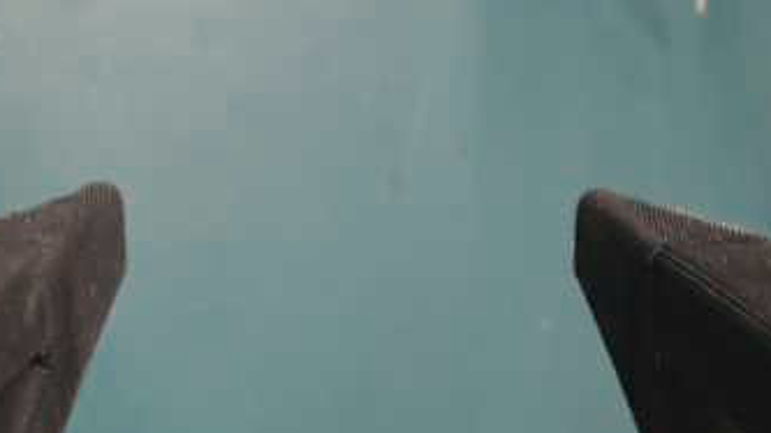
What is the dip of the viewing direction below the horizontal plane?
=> roughly 57 deg
